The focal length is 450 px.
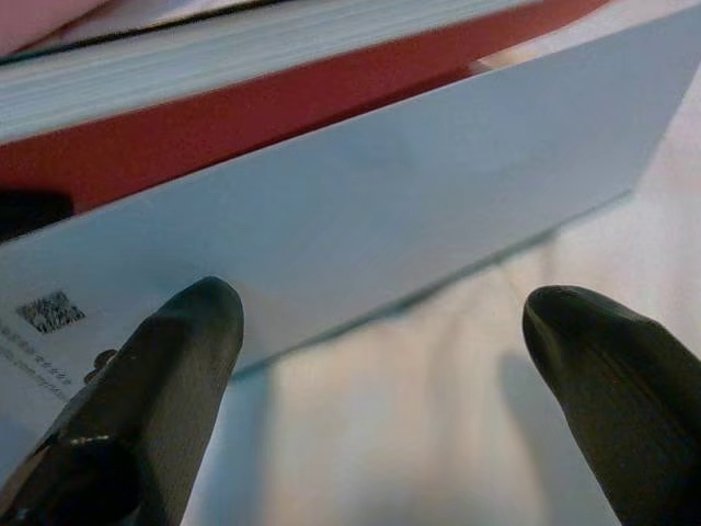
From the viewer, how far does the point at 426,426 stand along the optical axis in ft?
0.37

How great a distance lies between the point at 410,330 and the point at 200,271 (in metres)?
0.06

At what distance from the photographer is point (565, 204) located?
0.14 metres

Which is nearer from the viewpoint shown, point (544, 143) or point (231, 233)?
point (231, 233)

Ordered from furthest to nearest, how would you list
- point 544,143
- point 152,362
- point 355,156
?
1. point 544,143
2. point 355,156
3. point 152,362

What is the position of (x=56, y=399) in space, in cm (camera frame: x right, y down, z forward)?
(-6.6, 3.2, 9.9)

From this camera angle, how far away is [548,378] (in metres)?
0.10

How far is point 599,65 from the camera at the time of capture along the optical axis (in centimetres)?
10.7

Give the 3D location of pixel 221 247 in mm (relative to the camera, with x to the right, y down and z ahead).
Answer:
(-27, -2, 94)

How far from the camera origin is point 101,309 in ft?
0.30

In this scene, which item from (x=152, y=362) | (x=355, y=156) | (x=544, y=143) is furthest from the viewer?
(x=544, y=143)

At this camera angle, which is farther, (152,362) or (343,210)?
(343,210)

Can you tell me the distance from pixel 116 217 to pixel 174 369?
0.03 metres

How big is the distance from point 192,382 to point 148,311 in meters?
0.03

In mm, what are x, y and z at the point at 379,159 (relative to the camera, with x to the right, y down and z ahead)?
(7, -22, 95)

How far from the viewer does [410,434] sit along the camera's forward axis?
0.371 ft

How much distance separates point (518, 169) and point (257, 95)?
0.237ft

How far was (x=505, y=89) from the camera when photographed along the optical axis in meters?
0.10

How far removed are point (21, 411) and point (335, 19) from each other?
4.27 inches

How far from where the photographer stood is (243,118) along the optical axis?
8.2 centimetres

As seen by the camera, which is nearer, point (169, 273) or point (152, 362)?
point (152, 362)

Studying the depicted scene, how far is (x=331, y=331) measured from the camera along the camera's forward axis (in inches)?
5.04

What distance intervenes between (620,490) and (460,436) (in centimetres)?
4.3
